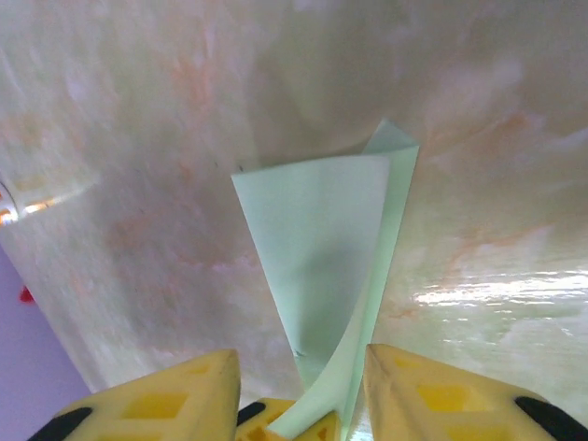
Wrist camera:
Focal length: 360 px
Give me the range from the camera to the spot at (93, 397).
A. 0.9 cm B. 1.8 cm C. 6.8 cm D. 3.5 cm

C

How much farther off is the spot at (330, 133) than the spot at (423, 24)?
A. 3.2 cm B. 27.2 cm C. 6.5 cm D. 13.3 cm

A

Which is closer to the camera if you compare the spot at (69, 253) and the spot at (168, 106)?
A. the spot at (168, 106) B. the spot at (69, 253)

A

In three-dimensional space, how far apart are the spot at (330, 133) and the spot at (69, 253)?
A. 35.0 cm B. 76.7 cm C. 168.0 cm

A

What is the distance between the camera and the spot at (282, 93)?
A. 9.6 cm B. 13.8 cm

B

